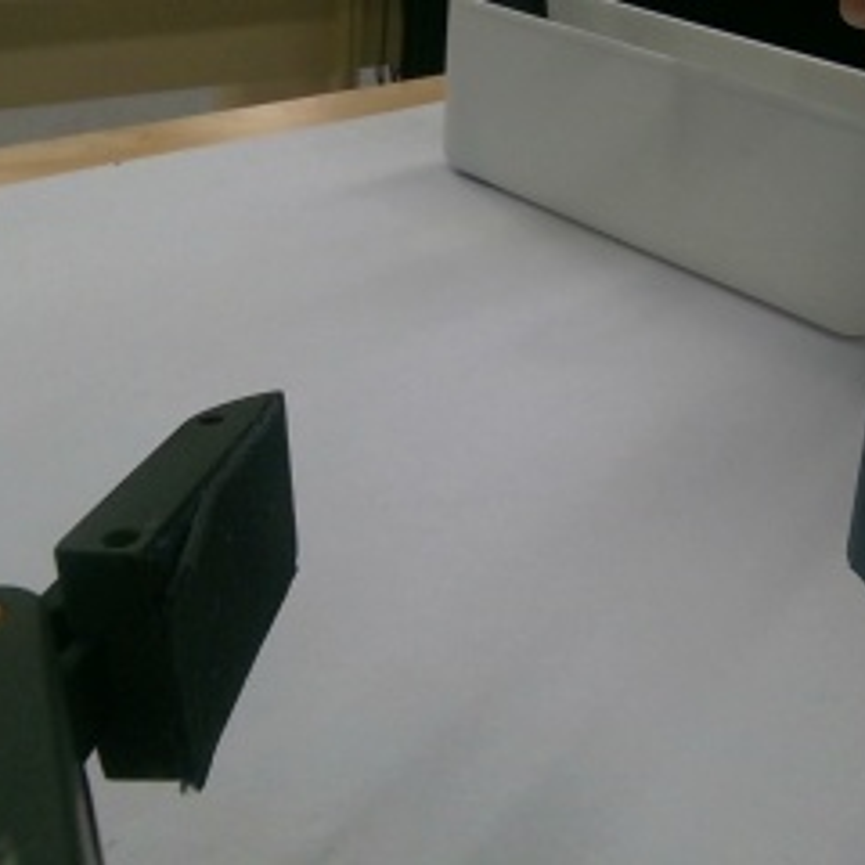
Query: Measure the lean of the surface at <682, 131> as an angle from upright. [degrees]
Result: 2
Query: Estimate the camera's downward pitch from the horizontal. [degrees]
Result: 39
